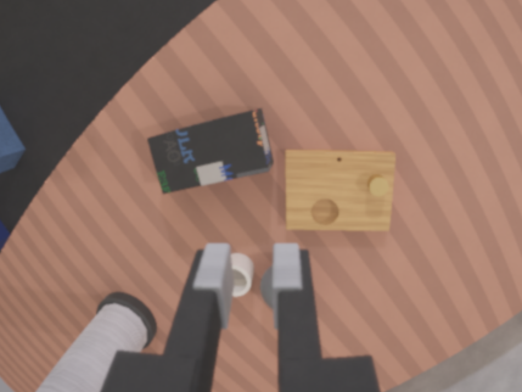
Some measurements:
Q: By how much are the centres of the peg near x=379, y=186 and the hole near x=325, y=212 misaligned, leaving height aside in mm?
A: 60
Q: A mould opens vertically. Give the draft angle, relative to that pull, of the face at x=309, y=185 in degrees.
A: 90
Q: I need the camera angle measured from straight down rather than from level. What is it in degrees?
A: 19
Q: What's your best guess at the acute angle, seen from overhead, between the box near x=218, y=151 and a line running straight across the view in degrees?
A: 13
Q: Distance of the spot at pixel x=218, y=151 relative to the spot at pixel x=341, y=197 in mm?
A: 129
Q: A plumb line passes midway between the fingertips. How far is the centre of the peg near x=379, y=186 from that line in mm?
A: 89
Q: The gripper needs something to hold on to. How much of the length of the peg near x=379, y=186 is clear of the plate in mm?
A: 15
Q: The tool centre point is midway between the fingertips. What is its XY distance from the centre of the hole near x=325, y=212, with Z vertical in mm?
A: 68
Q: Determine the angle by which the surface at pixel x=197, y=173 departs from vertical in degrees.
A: 90
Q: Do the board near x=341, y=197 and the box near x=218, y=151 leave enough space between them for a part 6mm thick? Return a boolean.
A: True
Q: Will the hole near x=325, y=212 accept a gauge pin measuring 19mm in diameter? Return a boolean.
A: True
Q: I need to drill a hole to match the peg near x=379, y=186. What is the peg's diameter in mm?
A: 19
